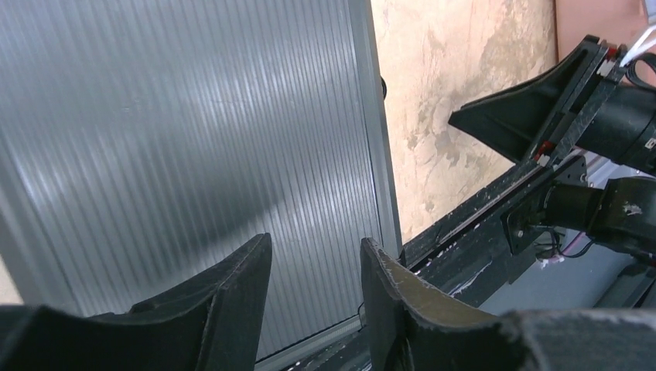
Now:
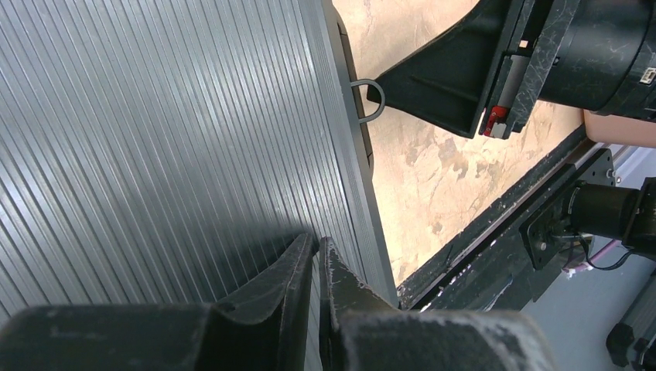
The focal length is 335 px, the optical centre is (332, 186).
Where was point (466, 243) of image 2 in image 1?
[453, 225]
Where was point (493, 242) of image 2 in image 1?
[477, 225]
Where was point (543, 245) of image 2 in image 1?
[520, 233]
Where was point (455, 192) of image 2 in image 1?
[447, 177]
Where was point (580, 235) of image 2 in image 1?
[553, 227]
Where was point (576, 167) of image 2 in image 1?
[554, 169]
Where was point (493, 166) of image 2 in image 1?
[480, 159]
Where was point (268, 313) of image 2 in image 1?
on the gripper
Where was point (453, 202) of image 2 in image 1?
[445, 186]
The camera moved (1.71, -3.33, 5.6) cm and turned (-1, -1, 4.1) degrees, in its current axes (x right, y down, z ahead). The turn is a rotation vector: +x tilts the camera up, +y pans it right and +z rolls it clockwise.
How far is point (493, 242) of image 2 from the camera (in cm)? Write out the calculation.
Match in image 1: (477, 225)
Lens distortion: small
Corrected for the turn = (477, 225) rotated by (1, 1, -4.1) degrees = (486, 209)
Shift in y = 209 − 242 = -33 px
Pixels from centre = 209 − 186 = 23 px
Depth = (focal length × move down − pixels from centre × move ahead) / shift = (335 × (-3.33) − 23 × 5.6) / (-33) = (-1115.55 − 128.8) / (-33) = -1244.35 / (-33) = 37.7 cm
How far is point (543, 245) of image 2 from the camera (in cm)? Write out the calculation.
Match in image 1: (520, 233)
Lens distortion: small
Corrected for the turn = (520, 233) rotated by (1, 1, -4.1) degrees = (530, 214)
Shift in y = 214 − 245 = -31 px
Pixels from centre = 214 − 186 = 28 px
Depth = (focal length × move down − pixels from centre × move ahead) / shift = (335 × (-3.33) − 28 × 5.6) / (-31) = (-1115.55 − 156.8) / (-31) = -1272.35 / (-31) = 41.0 cm
